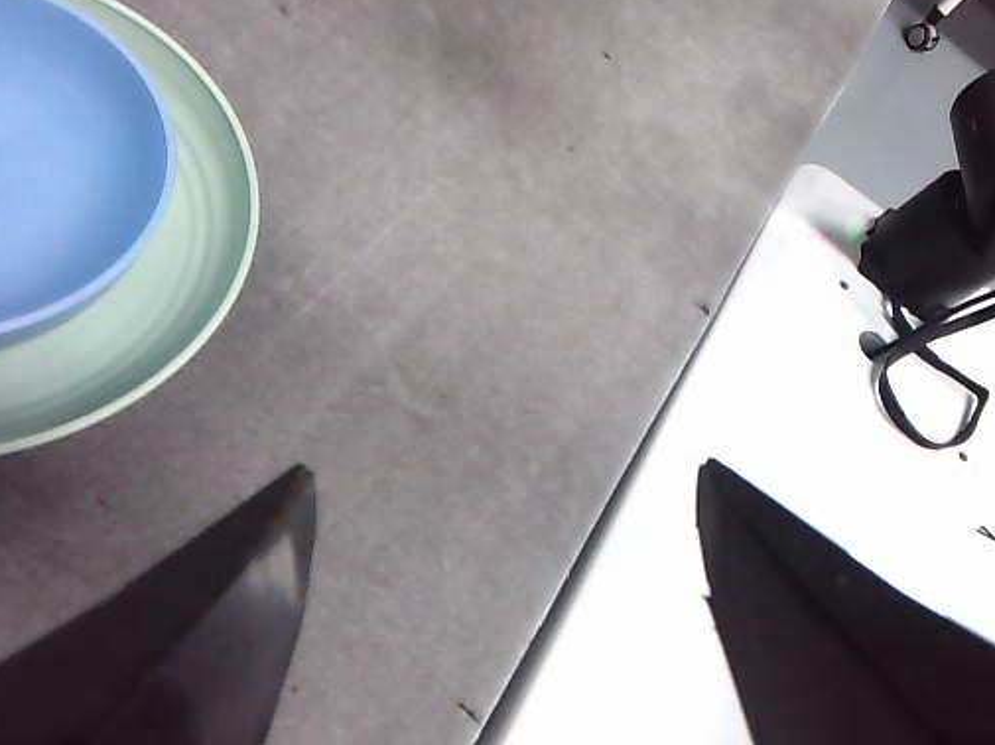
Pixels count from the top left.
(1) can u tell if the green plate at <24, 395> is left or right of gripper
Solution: left
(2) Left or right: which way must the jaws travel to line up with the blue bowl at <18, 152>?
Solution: left
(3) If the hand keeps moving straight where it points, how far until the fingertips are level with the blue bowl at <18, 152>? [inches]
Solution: around 7.8 in
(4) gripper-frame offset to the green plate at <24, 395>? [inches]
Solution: left by 5.8 in, down by 2.3 in, forward by 5.4 in
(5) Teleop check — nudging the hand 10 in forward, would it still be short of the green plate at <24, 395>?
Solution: no
